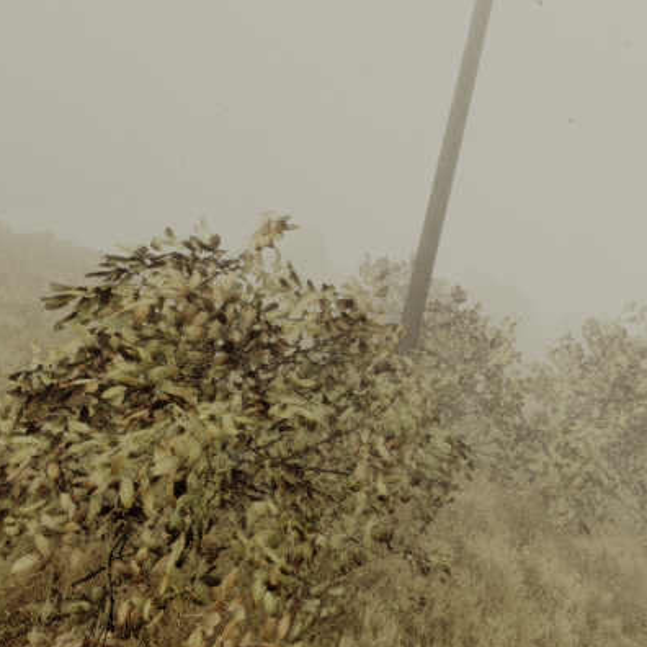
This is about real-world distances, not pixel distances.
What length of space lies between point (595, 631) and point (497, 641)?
1228 millimetres

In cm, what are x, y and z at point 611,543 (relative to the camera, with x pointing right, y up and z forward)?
(337, -252, 597)

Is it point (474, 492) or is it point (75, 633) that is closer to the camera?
point (75, 633)

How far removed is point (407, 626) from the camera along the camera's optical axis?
4578 mm

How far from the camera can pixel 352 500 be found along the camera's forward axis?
143 inches

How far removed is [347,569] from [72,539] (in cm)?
212

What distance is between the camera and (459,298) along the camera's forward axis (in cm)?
721

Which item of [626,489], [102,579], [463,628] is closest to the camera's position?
[102,579]

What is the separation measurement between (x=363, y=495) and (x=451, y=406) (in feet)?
12.6

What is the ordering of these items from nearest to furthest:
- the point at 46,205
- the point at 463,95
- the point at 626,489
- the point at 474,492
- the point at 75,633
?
the point at 75,633 < the point at 474,492 < the point at 463,95 < the point at 626,489 < the point at 46,205

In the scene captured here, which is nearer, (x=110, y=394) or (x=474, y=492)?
(x=110, y=394)

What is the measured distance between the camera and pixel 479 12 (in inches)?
265

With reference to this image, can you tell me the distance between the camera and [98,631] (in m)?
3.51

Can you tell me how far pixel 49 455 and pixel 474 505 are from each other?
15.3ft

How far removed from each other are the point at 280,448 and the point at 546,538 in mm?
3504

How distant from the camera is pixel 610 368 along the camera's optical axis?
23.0 ft

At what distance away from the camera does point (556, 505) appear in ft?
19.8

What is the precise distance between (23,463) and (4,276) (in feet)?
28.0

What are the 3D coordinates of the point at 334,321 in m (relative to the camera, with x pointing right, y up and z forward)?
(0.10, 0.04, 3.74)

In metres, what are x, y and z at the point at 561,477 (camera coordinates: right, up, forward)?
(2.89, -1.83, 6.19)

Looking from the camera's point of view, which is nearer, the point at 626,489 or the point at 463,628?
the point at 463,628
